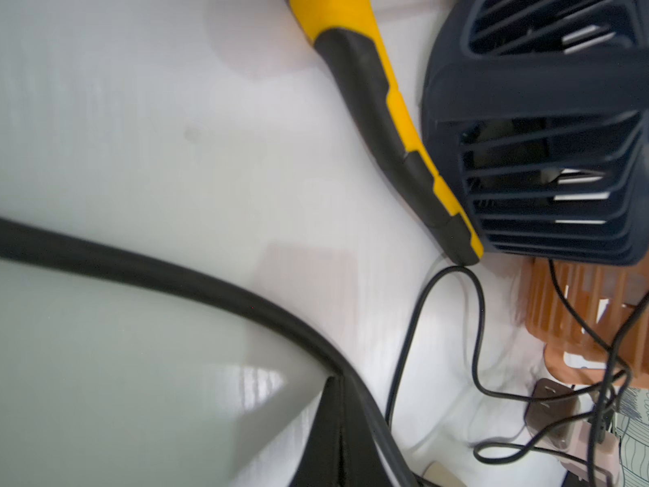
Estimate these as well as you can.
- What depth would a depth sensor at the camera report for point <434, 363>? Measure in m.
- around 0.139 m
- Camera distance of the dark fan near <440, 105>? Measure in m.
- around 0.101 m
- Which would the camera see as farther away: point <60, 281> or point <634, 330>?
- point <634, 330>
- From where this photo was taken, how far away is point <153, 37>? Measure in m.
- around 0.063 m
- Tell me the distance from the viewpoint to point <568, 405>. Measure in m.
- around 0.204 m
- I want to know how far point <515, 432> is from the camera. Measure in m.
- around 0.204 m
